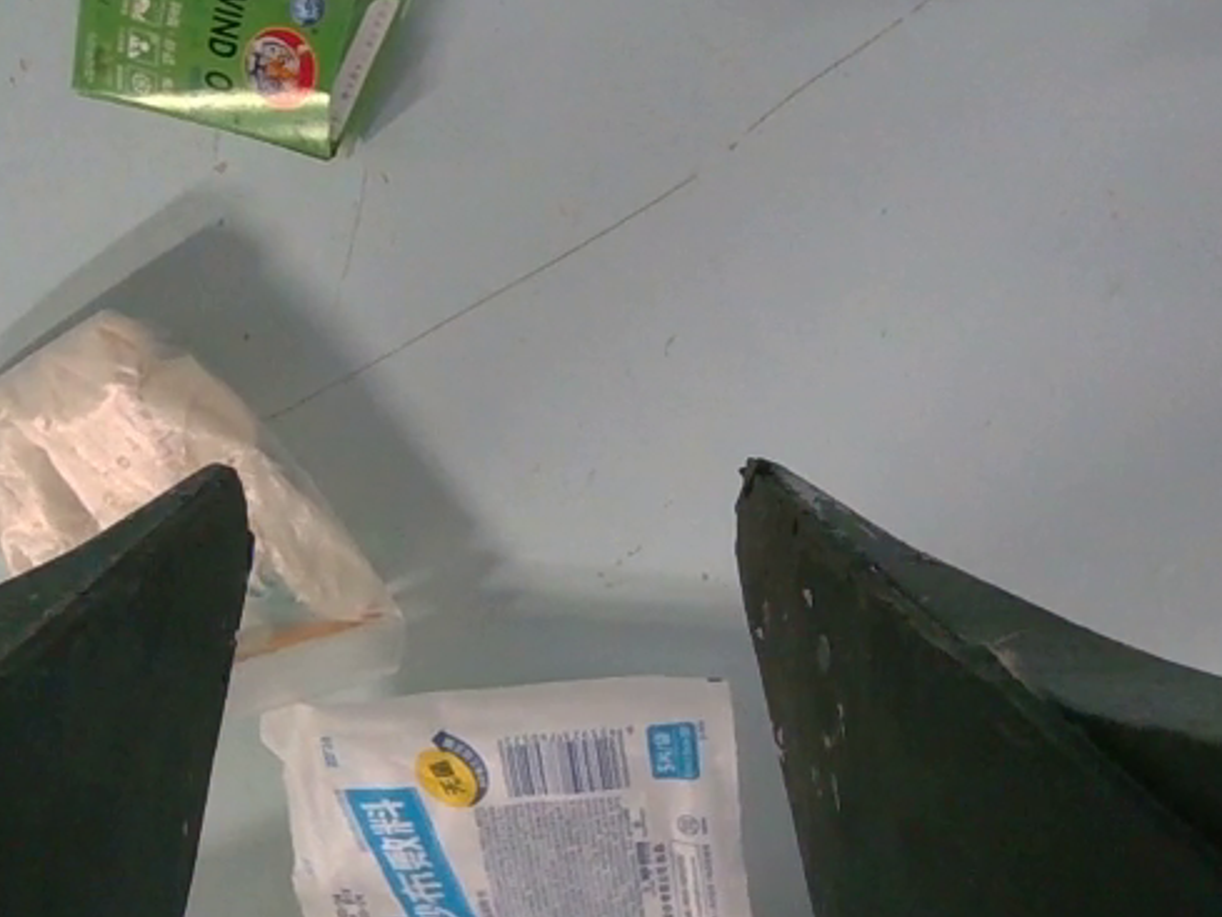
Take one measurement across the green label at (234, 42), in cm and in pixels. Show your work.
Actual span ≈ 6.0 cm
Opposite edges: (80, 4), (368, 76)
Span in the image = √((368 − 80)² + (76 − 4)²) = 297 px
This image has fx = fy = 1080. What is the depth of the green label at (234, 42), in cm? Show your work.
Distance from the camera = focal length × actual span / span in the image = 1080 × 6.0 / 297 = 21.8 cm
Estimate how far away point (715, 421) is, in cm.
23.1
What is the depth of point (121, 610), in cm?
9.7
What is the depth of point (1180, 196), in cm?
19.8
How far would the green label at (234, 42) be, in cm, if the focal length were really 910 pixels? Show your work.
Distance from the camera = focal length × actual span / span in the image = 910 × 6.0 / 297 = 18.4 cm
